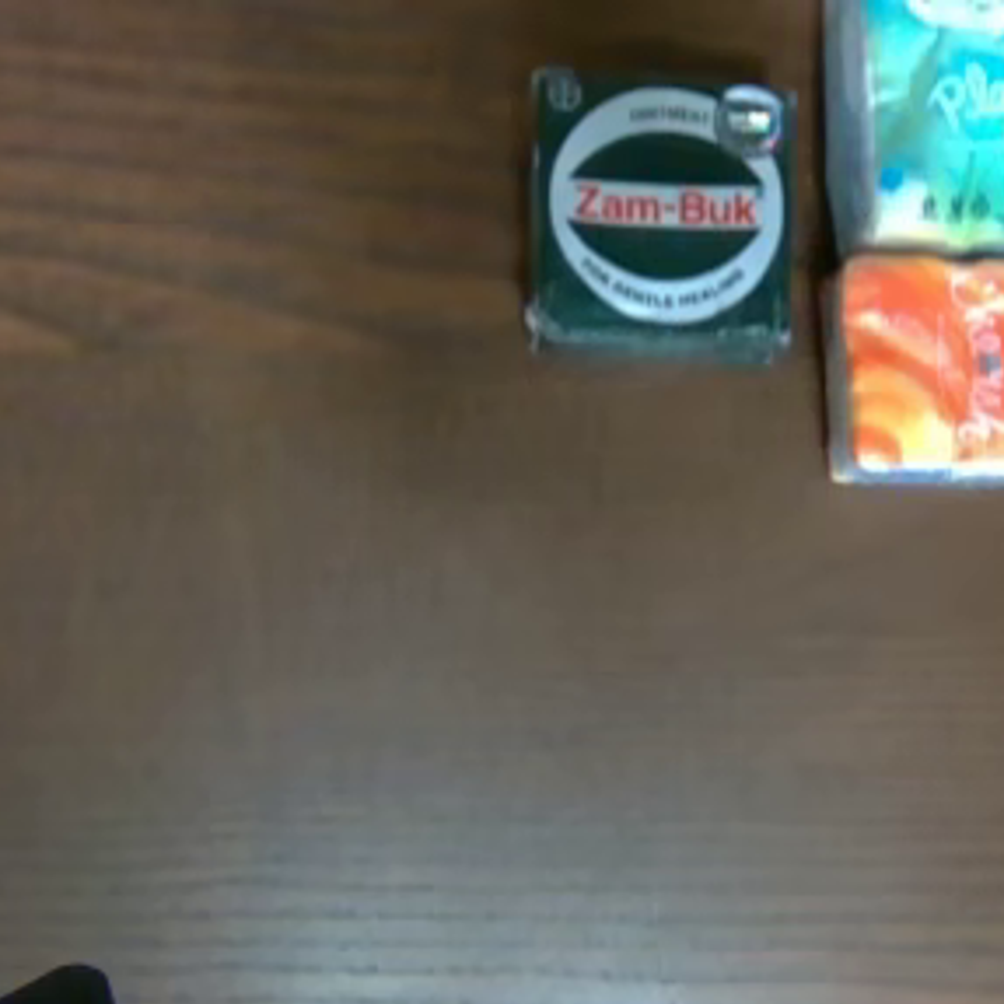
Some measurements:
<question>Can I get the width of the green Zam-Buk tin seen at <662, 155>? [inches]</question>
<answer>I'd put it at 2.4 inches.</answer>
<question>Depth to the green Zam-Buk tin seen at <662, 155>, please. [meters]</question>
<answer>0.270 meters or so.</answer>
